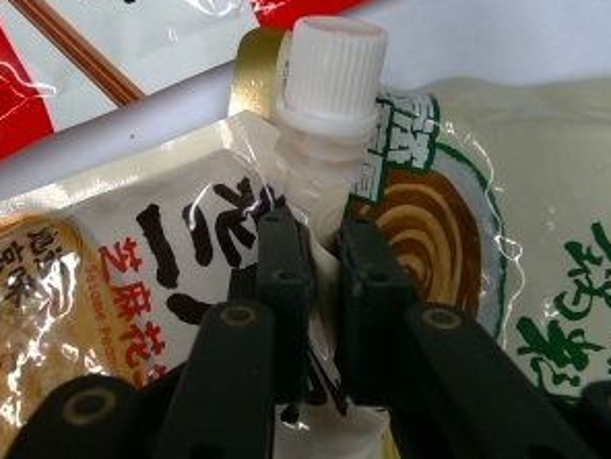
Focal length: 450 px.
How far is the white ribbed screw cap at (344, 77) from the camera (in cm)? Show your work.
Real size ~ 1.5 cm
Endpoints: (291, 69), (376, 83)
Apparent size = sqrt((376 - 291)**2 + (83 - 69)**2) = 86 px
Distance from the camera = focal length * real size / apparent size = 450 * 1.5 / 86 = 7.8 cm
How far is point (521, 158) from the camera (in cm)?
10.4
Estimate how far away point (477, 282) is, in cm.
10.4
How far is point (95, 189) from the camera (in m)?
0.114
